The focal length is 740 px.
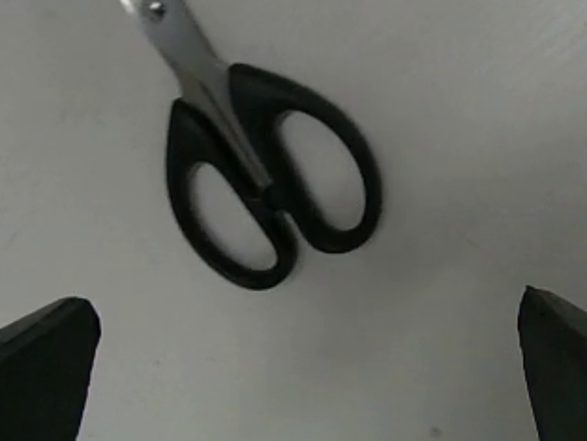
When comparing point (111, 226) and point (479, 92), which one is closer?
point (479, 92)

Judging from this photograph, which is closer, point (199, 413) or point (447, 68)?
point (447, 68)

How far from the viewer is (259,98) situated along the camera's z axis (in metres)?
0.21

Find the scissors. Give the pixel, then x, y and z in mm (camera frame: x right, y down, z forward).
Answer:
(263, 181), at (-9, -12, 219)

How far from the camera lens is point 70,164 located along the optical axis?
0.793 ft

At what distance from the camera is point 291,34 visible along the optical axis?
204mm

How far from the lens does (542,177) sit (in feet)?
0.66

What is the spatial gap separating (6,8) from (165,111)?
0.06 metres

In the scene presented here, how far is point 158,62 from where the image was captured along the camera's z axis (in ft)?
0.72

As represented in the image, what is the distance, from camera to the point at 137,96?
225 millimetres

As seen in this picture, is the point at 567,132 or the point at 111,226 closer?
the point at 567,132

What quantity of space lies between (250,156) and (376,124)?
3.8cm

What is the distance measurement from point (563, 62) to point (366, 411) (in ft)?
0.43

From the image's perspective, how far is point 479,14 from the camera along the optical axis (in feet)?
0.62

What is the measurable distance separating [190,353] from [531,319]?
0.491ft

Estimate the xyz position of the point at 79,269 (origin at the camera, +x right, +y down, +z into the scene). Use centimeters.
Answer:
(-7.3, 1.7, 25.9)

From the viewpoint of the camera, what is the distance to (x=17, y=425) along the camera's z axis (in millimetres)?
115

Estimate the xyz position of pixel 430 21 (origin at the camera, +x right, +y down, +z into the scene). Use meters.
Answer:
(0.036, -0.052, 0.192)
